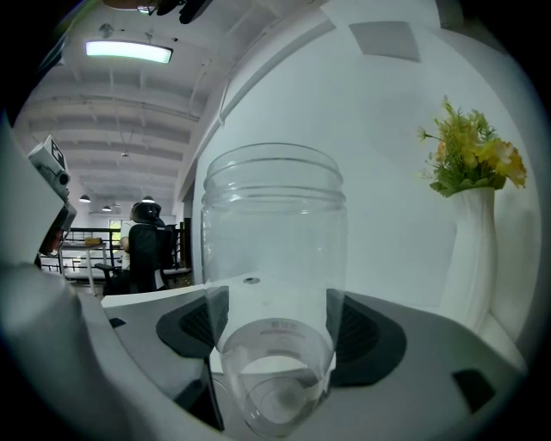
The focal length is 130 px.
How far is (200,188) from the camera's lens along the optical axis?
4.998 feet

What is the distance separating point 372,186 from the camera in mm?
282

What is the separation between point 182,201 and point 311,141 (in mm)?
5163

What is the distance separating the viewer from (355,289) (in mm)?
294

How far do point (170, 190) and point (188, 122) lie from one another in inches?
135.43

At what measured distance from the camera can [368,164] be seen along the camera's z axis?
0.937ft

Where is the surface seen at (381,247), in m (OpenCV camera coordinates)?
(0.254, 0.061, 0.260)

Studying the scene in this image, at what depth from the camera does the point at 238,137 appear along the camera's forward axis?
0.83 meters

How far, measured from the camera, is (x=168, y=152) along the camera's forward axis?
3.41 meters

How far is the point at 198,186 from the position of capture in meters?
1.60

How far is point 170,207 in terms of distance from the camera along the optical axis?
15.440 feet

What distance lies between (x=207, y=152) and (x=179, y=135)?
9.550 ft

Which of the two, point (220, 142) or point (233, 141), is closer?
point (233, 141)

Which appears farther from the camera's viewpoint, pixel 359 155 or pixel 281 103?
pixel 281 103

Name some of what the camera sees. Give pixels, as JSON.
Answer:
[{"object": "cup", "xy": [273, 257]}]

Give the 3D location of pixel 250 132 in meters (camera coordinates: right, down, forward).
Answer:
(-0.164, -0.567, 0.716)

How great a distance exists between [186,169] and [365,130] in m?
3.33

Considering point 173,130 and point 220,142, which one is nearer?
point 220,142
